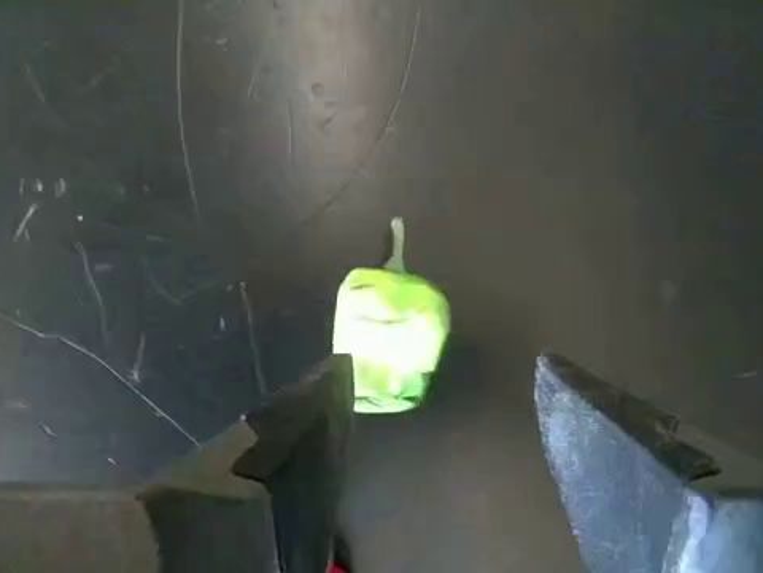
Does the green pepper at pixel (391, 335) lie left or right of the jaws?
Left

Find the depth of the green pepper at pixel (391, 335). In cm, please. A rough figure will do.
12 centimetres

